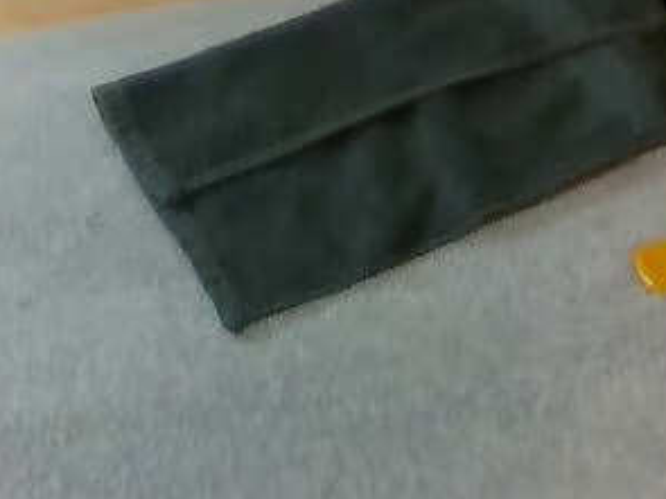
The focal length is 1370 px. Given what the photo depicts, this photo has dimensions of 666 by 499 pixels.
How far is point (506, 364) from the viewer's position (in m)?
0.537

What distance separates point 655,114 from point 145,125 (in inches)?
9.35

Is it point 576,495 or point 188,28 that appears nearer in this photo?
point 576,495

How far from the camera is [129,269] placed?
60.7 cm

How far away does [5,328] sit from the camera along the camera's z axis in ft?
1.948

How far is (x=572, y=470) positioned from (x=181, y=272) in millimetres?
197

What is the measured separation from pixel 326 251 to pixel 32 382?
0.444ft

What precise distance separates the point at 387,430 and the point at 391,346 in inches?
1.59

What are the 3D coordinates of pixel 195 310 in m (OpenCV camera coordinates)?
(-0.059, 0.026, 0.583)

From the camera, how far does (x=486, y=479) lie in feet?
1.658

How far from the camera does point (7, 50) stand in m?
0.747

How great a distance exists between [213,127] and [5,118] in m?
0.119

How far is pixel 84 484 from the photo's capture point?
53.2cm

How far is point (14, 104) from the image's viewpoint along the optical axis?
70.9 centimetres

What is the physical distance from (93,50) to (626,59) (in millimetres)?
275

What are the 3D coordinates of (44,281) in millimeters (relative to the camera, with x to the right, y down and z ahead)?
(-128, 14, 611)

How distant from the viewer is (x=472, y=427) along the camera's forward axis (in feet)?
1.713

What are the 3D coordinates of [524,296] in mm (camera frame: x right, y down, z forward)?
(78, 19, 561)

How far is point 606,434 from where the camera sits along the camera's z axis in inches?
19.94
